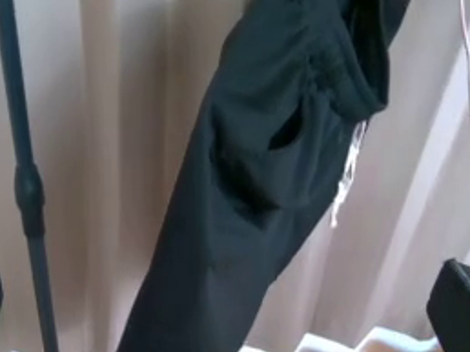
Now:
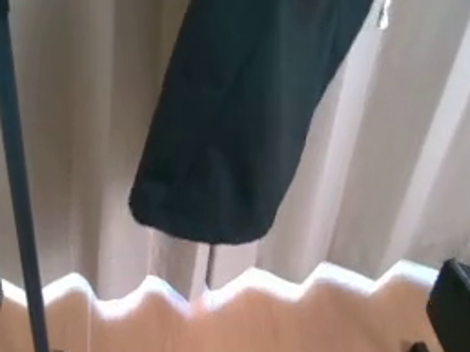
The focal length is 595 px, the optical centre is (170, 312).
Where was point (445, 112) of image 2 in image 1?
[408, 223]
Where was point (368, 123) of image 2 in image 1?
[343, 230]
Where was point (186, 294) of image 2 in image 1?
out of view
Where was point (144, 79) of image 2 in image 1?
[148, 207]
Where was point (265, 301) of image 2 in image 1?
out of view
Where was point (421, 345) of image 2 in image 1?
out of view
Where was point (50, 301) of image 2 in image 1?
out of view
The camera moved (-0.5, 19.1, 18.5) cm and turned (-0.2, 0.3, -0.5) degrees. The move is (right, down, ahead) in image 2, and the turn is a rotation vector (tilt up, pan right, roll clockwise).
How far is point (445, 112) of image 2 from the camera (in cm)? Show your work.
Match in image 1: (408, 223)
Lens distortion: small
With the camera's turn undone = (408, 223) rotated by (0.2, -0.3, 0.5) degrees = (405, 223)
Parallax in y = 223 - 112 = 111 px
Pixels from centre = 223 - 312 = -89 px
Depth = (focal length · move down - pixels from centre · move ahead) / parallax = (595 · 19.1 - (-89) · 18.5) / 111 = (11364.5 - (-1646.5)) / 111 = 13011 / 111 = 117.2 cm
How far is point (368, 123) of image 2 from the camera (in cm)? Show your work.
Match in image 1: (343, 230)
Lens distortion: small
With the camera's turn undone = (343, 230) rotated by (0.2, -0.3, 0.5) degrees = (340, 230)
Parallax in y = 230 - 123 = 107 px
Pixels from centre = 230 - 312 = -82 px
Depth = (focal length · move down - pixels from centre · move ahead) / parallax = (595 · 19.1 - (-82) · 18.5) / 107 = (11364.5 - (-1517)) / 107 = 12881.5 / 107 = 120.4 cm
